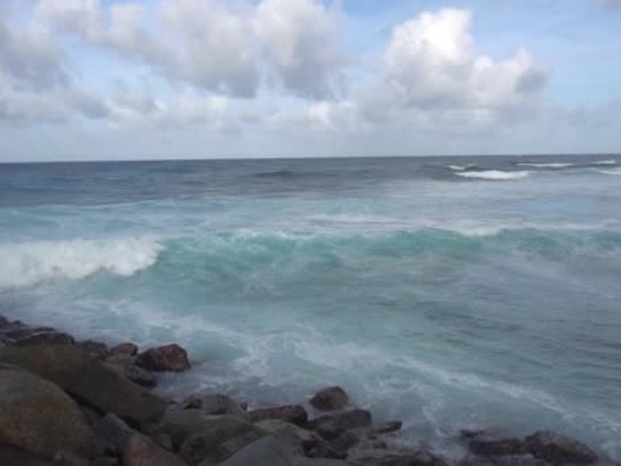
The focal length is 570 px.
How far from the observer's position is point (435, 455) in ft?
17.6

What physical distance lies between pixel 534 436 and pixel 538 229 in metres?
12.6

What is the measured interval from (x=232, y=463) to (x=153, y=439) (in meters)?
1.30

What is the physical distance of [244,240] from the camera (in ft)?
51.7

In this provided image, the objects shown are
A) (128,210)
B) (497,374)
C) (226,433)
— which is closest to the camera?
(226,433)

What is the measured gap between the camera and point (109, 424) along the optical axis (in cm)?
453

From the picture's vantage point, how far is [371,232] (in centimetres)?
1696

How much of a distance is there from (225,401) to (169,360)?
1702 millimetres

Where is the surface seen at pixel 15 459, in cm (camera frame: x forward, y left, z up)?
(359, 189, -145)

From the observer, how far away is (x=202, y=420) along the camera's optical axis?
16.8ft

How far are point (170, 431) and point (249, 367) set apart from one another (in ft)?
8.95

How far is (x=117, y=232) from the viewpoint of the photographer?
57.0 feet

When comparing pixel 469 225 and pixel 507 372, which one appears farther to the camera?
pixel 469 225

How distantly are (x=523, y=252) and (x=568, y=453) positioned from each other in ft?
32.3

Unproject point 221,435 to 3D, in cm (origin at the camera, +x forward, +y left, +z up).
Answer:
(453, 71, -162)

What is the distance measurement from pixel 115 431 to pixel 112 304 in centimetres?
679

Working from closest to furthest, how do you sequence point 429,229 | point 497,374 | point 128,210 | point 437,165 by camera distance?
1. point 497,374
2. point 429,229
3. point 128,210
4. point 437,165

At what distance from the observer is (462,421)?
6.12 metres

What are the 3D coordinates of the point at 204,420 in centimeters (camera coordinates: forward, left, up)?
(511, 95, -169)

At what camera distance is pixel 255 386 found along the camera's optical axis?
705cm

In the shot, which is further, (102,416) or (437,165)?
(437,165)

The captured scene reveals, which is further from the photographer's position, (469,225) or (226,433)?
(469,225)

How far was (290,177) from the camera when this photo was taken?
46.8 m
